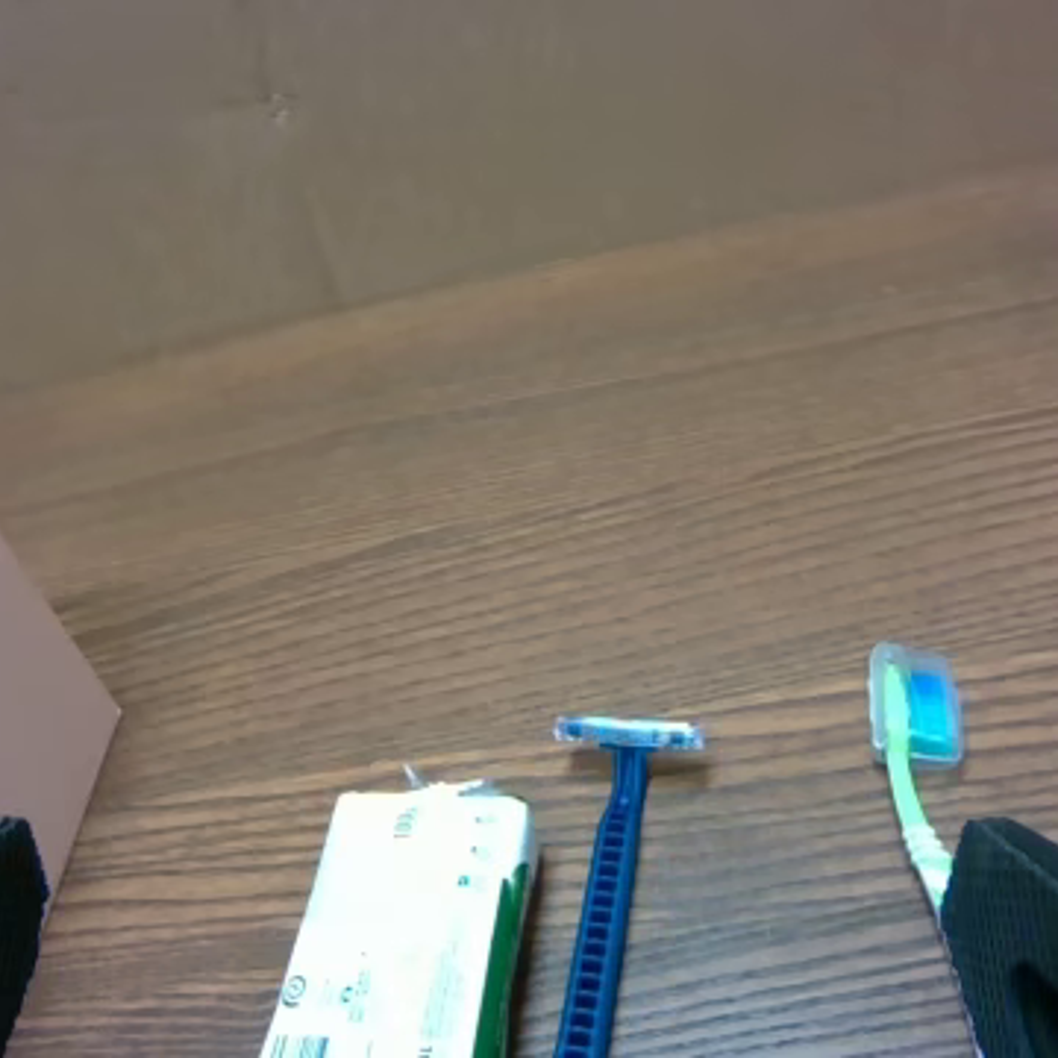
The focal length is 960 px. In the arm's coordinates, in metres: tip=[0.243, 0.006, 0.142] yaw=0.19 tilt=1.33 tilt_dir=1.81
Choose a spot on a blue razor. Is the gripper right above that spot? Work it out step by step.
Blue razor: pixel (636, 739)
Spot straight below the gripper: below the picture
Gap right in the picture: about 0.015 m
Gap up in the picture: about 0.131 m
Picture right, in the arm's axes = (cos(yaw), sin(yaw)) = (cos(0.19), sin(0.19)) = (0.982, 0.189)
Picture up, in the arm's axes = (-sin(yaw), cos(yaw)) = (-0.189, 0.982)
Move = gap right * picture right + gap up * picture up = 0.015 * (0.982, 0.189) + 0.131 * (-0.189, 0.982) = (-0.010, 0.131) m
Target = tip + move = (0.243, 0.006) + (-0.010, 0.131) = (0.233, 0.137) m
Distance to move = sqrt((-0.010)^2 + 0.131^2) = 0.131 m
Lined up (within 0.02 m)? 0.131 >= 0.02, so no
